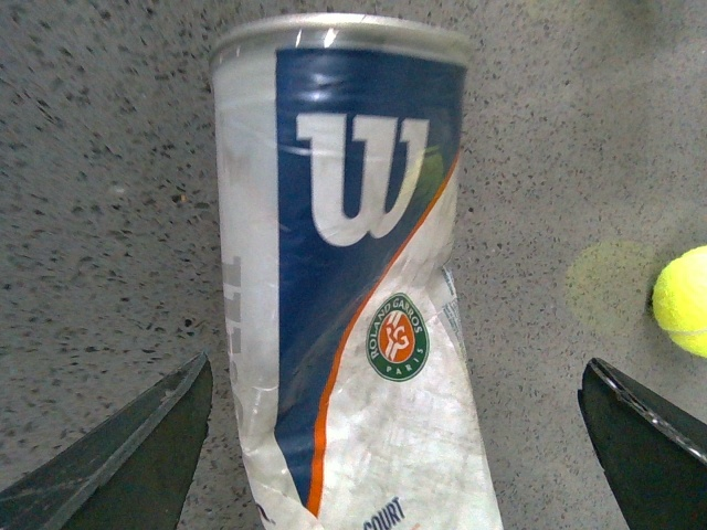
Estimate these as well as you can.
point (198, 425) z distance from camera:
93 mm
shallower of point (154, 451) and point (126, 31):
point (154, 451)
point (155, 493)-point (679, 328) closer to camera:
point (155, 493)
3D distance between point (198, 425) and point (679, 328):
289 mm
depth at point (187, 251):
150 mm
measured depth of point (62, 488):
61 mm
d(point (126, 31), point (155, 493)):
133 mm
